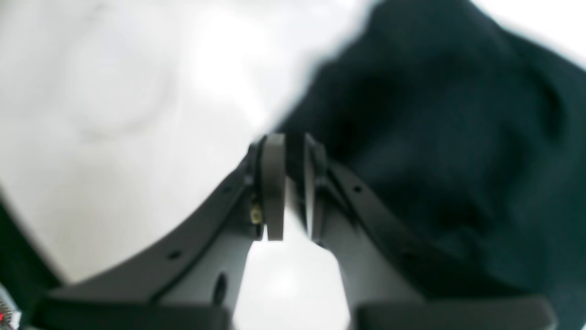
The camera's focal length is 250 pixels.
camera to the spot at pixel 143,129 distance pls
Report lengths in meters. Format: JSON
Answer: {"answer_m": 0.227}
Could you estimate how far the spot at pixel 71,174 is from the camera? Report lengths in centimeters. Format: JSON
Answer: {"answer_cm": 22.5}
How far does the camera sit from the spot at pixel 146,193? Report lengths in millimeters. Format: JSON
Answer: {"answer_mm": 225}
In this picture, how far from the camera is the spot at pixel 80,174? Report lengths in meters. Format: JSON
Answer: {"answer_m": 0.225}
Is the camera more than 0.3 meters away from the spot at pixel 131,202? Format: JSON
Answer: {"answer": false}
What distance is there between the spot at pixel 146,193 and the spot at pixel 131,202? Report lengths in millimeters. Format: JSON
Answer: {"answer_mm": 16}
